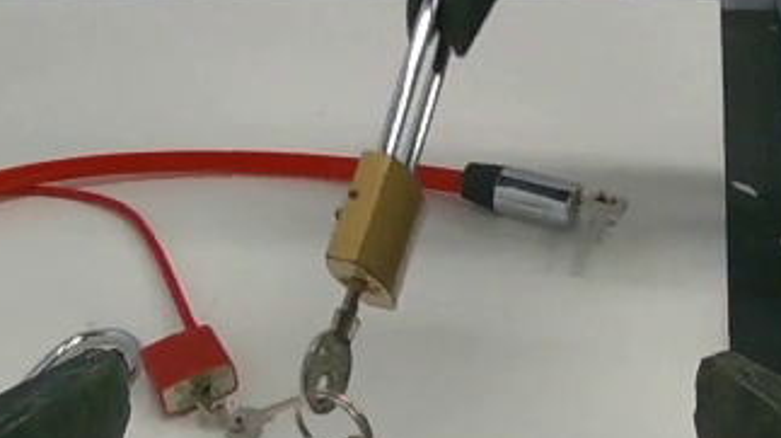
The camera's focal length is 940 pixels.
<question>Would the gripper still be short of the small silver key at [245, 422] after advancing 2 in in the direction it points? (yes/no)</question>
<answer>Yes</answer>
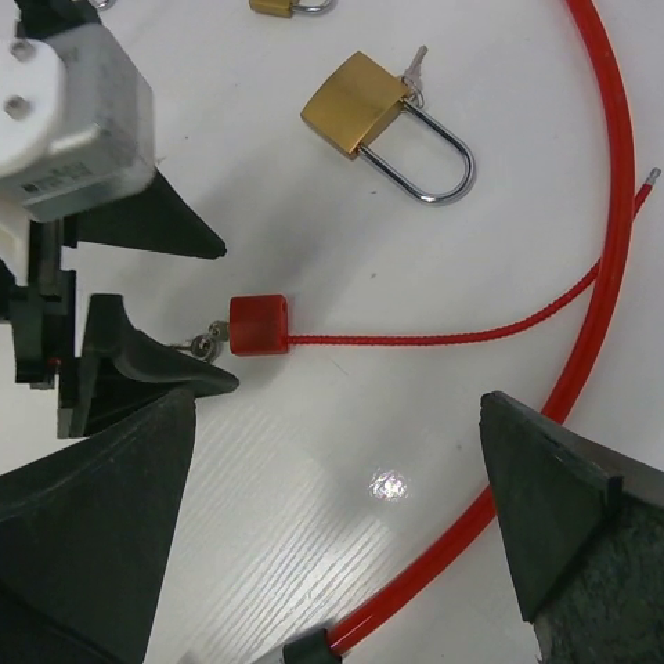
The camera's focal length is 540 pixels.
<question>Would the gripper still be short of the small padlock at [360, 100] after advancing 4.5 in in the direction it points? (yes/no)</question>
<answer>Yes</answer>
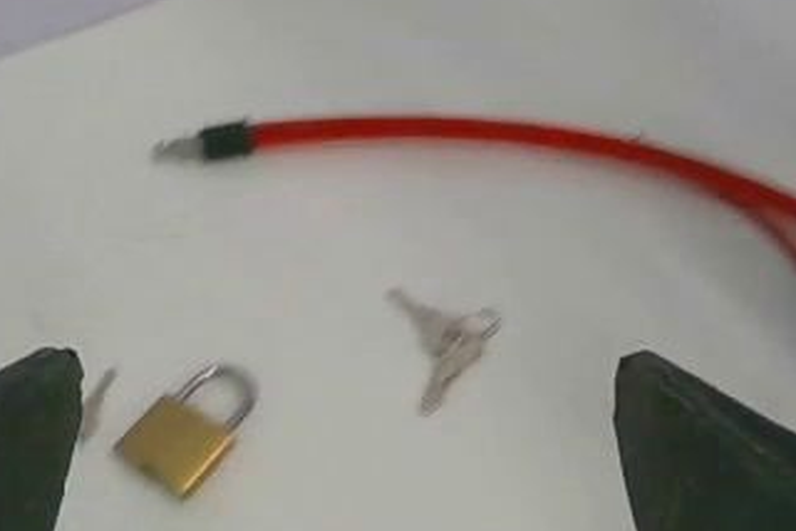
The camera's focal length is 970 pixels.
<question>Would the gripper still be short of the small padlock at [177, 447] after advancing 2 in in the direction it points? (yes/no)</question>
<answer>Yes</answer>
